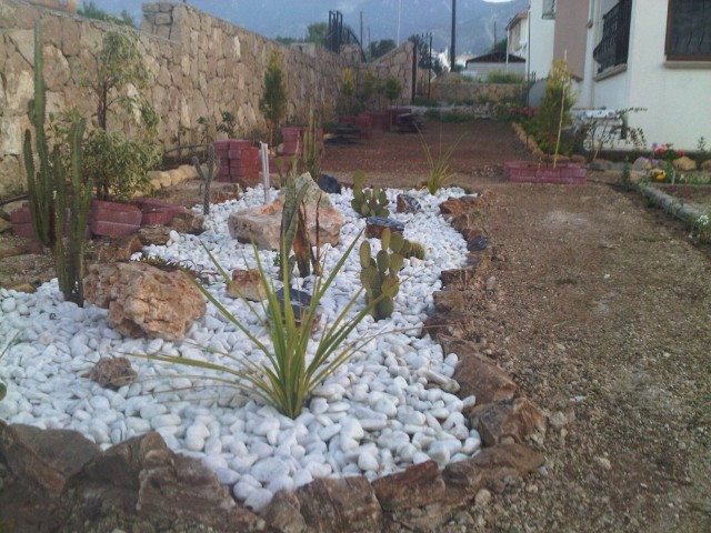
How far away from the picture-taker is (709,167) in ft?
31.1

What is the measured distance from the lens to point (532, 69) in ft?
79.3

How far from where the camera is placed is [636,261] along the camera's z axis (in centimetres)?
451

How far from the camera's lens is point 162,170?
709 centimetres

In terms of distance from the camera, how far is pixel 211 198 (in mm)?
5828

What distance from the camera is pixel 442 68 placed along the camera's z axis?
30.9 metres

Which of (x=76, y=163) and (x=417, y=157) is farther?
(x=417, y=157)

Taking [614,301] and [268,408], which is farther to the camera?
[614,301]

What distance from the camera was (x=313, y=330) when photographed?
2885mm

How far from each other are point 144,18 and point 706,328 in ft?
24.1

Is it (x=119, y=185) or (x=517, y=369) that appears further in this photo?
(x=119, y=185)

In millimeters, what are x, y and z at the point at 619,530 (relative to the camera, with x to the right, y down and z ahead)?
(685, 685, 1804)

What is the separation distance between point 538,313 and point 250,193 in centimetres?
360

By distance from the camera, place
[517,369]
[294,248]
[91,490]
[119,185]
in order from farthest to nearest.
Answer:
[119,185]
[294,248]
[517,369]
[91,490]

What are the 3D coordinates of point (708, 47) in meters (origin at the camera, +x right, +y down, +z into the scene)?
(4.99, -3.11, 9.84)

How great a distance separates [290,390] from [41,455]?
0.73 meters

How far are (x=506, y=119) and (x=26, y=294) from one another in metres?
16.1

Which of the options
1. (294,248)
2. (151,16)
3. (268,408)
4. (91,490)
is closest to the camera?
(91,490)

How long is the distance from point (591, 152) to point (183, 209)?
7072mm

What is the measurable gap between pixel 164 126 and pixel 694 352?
6.22m

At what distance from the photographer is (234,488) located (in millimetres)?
1834

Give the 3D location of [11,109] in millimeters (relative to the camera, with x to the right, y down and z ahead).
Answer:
(-2463, -1126, 4977)

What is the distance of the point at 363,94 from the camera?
1989 centimetres
